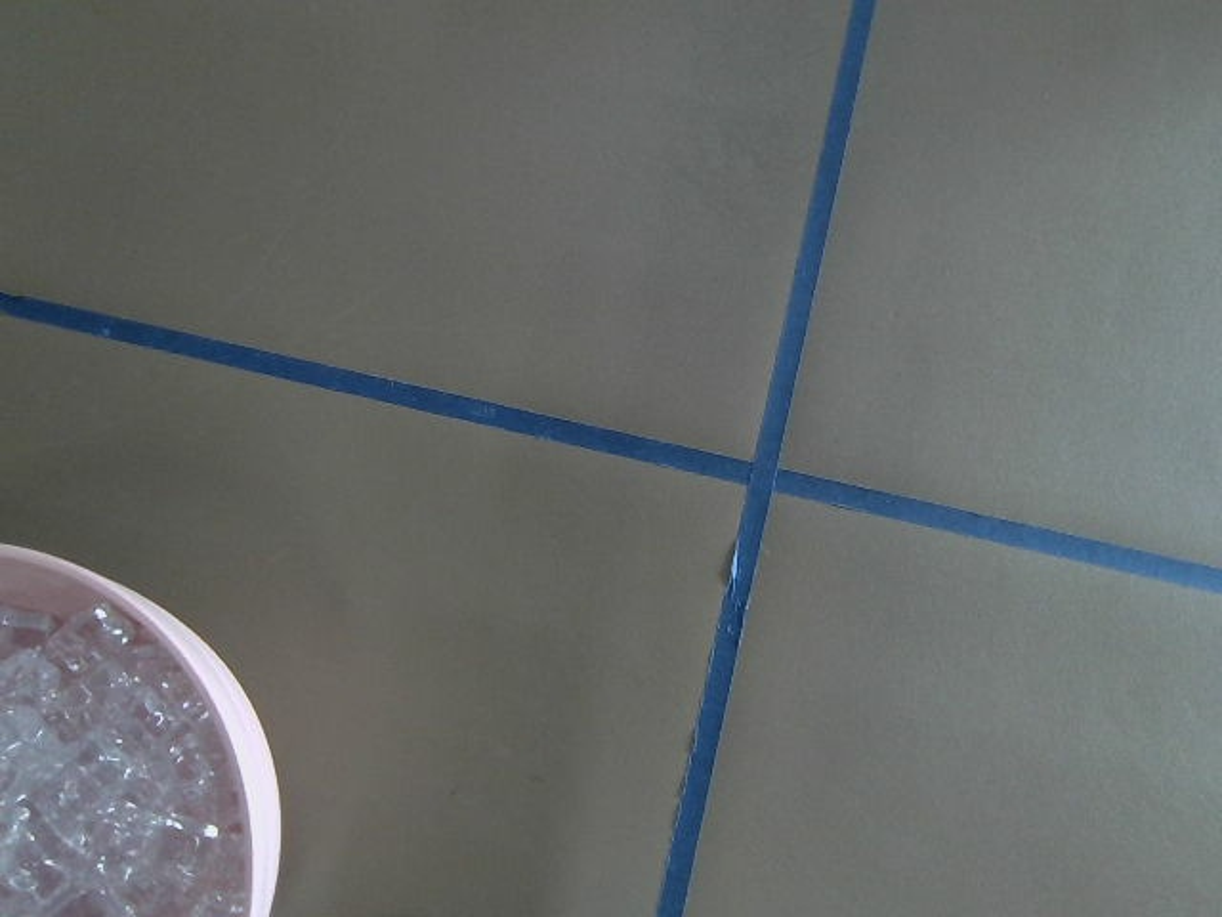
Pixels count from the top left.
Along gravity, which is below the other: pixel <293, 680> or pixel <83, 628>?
Pixel <293, 680> is lower.
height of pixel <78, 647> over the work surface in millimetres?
Its height is 43 mm.
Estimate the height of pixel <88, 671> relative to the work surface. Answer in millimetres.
It's 44 mm up.
